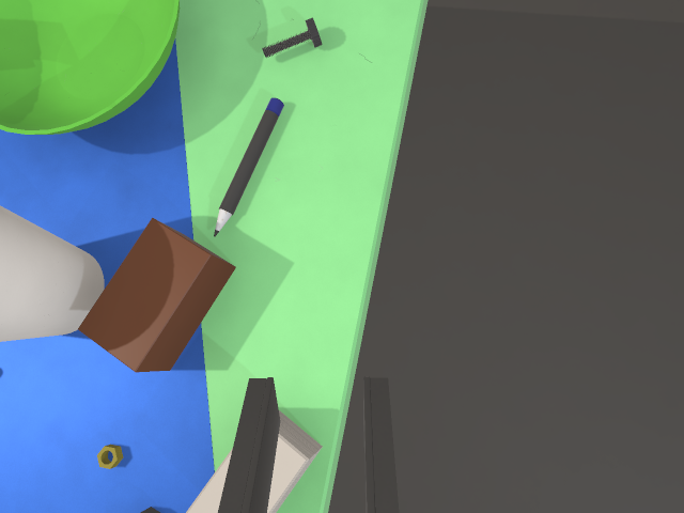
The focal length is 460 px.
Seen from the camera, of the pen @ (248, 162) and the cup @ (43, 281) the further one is the pen.
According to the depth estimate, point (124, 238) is 0.34 m from the camera.
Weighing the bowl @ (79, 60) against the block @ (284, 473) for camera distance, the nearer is the block.
